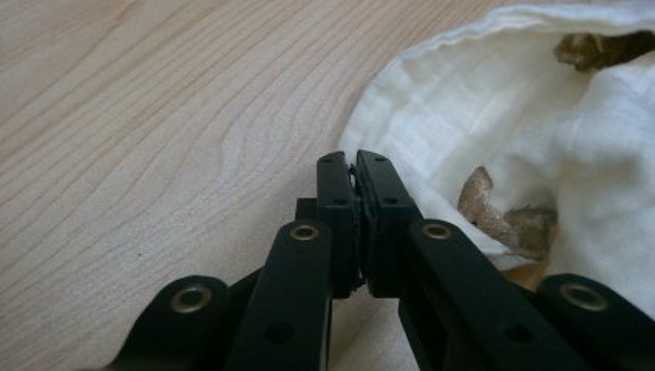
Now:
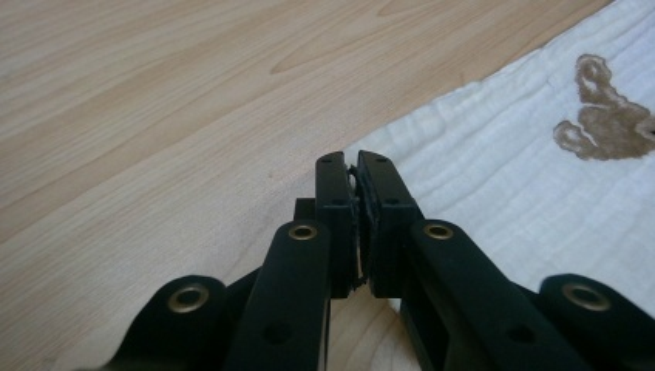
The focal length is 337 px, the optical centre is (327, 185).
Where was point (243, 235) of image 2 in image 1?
[93, 33]
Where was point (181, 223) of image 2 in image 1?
[21, 23]
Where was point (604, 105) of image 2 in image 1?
out of view
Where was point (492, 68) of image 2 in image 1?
out of view
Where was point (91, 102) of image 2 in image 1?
out of view
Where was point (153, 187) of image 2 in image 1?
out of view
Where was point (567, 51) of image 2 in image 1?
out of view
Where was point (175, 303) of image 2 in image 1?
on the gripper
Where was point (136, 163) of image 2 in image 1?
out of view
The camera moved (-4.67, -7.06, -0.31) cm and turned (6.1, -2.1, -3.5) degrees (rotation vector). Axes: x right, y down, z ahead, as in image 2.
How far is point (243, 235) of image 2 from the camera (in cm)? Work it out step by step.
In image 1: (93, 33)
Lens distortion: small
With the camera's turn undone = (93, 33) rotated by (-6.1, 2.1, 3.5) degrees = (128, 65)
Disparity in y = 65 - 235 = -170 px
Pixels from centre = 65 - 185 = -120 px
Depth = (focal length · move down - pixels from centre · move ahead) / disparity = (337 · (-7.06) - (-120) · (-0.31)) / (-170) = (-2379.22 - 37.2) / (-170) = -2416.42 / (-170) = 14.2 cm
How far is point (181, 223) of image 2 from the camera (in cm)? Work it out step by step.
In image 1: (21, 23)
Lens distortion: small
With the camera's turn undone = (21, 23) rotated by (-6.1, 2.1, 3.5) degrees = (64, 53)
Disparity in y = 53 - 223 = -170 px
Pixels from centre = 53 - 185 = -132 px
Depth = (focal length · move down - pixels from centre · move ahead) / disparity = (337 · (-7.06) - (-132) · (-0.31)) / (-170) = (-2379.22 - 40.92) / (-170) = -2420.14 / (-170) = 14.2 cm
